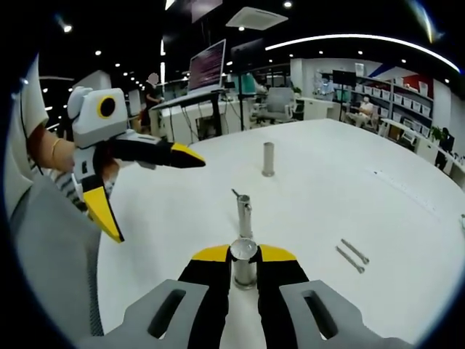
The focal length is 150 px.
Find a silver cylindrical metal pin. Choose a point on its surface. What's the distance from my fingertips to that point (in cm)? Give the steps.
Where the fingertips would meet: pixel (244, 248), depth ≈ 12.5 cm
Silver cylindrical metal pin: pixel (269, 147), depth ≈ 27.0 cm
Ahead = object depth - fingertip depth = 27.0 - 12.5 = 14.5 cm
Right of the fingertips ≈ 4.8 cm
Down from the fingertips ≈ -11.7 cm
Total distance = sqrt(ahead^2 + right^2 + down^2) = sqrt(14.5^2 + 4.8^2 + (-11.7)^2) = 19.2 cm
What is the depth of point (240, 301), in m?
0.113
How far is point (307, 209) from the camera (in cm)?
21.4
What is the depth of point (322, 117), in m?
2.902
